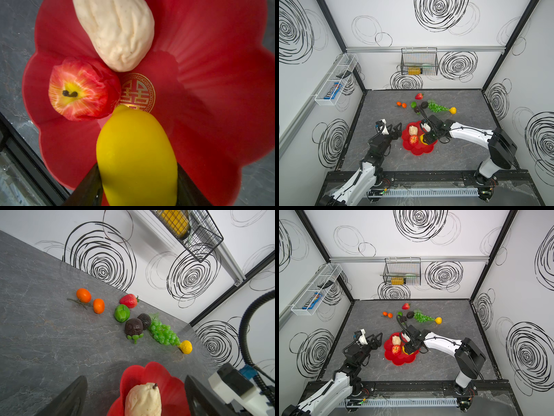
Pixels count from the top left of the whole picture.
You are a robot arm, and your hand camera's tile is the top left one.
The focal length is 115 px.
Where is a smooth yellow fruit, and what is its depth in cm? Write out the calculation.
Position in the image: (137, 151)
Edges: (96, 155), (174, 155)
Apparent size = 174 − 96 = 78 px
Physical size ≈ 5.3 cm
Depth = focal length × physical size ÷ apparent size = 115 × 5.3 ÷ 78 = 7.8 cm
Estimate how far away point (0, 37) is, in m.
0.213
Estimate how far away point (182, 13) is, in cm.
11.2
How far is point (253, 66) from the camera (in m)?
0.089
